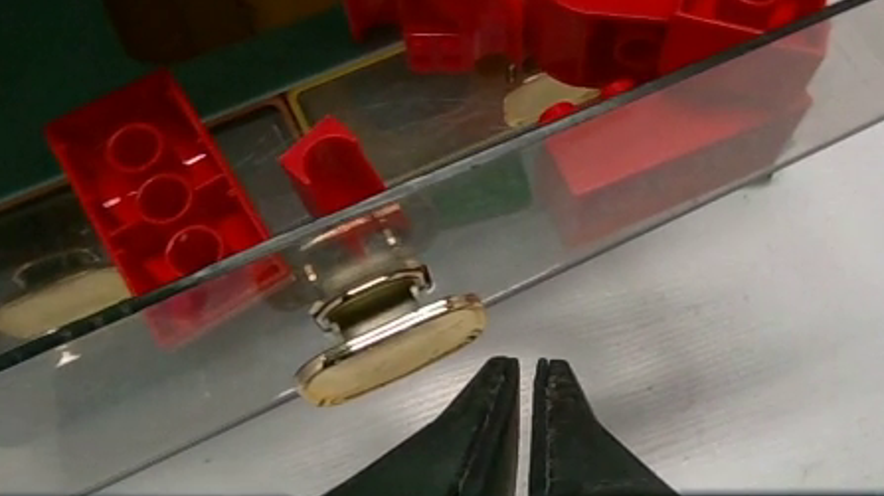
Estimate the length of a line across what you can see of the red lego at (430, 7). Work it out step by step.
Actual size ≈ 4.8 cm
Opposite edges: (345, 7), (519, 7)
Size in the image = 519 − 345 = 174 px
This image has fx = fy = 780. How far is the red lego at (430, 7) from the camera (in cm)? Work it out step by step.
Depth = focal length × actual size / size in the image = 780 × 4.8 / 174 = 21.5 cm
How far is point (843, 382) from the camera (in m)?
0.358
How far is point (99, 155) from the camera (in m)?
0.182
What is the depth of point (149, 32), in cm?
22.0
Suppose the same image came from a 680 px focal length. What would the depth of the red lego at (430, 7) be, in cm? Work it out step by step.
Depth = focal length × actual size / size in the image = 680 × 4.8 / 174 = 18.8 cm
